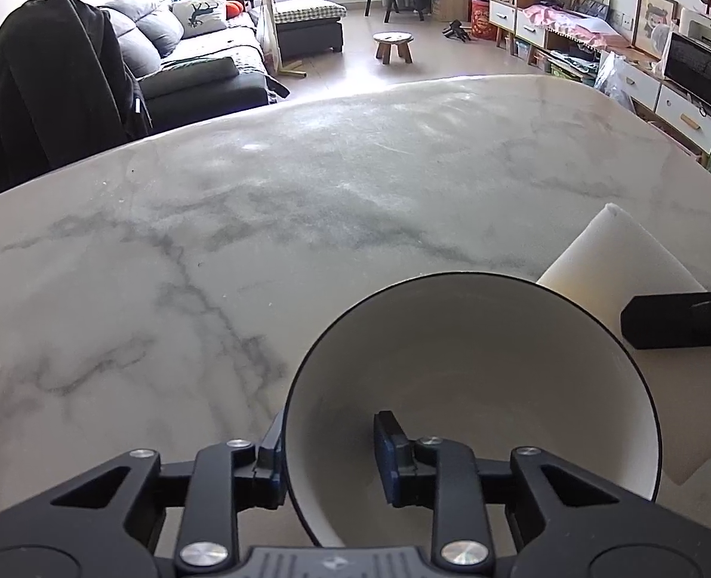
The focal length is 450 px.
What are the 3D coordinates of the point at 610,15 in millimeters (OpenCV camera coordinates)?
(1591, -1716, 2026)

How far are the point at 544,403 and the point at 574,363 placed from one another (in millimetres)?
19

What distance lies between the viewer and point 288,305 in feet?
0.787

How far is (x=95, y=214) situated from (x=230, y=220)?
0.439ft

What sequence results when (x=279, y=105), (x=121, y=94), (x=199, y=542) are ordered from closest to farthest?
1. (x=199, y=542)
2. (x=279, y=105)
3. (x=121, y=94)

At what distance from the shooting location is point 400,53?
105.61 inches

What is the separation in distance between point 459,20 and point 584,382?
13.815ft

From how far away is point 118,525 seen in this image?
0.058 m

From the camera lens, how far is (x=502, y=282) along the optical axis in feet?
0.476

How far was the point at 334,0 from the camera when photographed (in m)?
3.737

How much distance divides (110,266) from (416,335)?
0.229 metres

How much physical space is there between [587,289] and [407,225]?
14.8 cm

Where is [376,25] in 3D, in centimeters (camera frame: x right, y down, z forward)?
(21.8, -238.6, 350.5)

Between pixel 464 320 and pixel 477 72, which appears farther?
pixel 477 72

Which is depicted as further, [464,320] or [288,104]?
[288,104]

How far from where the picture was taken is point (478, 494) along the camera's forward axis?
0.075 m

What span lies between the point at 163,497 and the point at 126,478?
11 mm

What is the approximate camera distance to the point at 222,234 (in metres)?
0.287

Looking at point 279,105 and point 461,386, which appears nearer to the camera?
point 461,386

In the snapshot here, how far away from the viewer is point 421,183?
316mm

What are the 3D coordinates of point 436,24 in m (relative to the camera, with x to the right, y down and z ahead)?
(0.762, -2.442, 3.528)

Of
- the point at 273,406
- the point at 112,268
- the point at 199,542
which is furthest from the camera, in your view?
the point at 112,268

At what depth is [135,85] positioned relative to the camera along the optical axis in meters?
0.824
